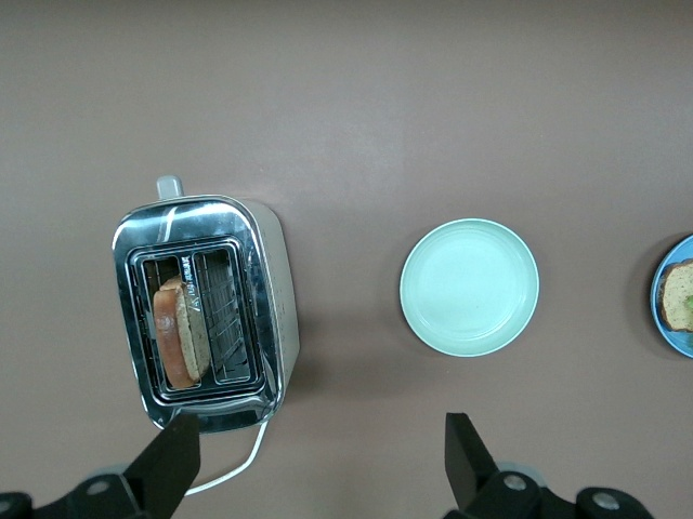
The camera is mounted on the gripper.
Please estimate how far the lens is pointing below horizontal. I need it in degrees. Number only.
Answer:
84
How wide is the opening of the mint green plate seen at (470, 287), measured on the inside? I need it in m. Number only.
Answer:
0.185
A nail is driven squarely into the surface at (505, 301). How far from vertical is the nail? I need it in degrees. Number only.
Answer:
3
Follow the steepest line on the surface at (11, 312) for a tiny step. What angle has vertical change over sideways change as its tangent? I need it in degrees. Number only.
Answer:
0
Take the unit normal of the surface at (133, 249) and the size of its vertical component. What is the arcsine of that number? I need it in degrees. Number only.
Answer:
83
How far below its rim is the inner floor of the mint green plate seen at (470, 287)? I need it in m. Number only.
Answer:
0.014
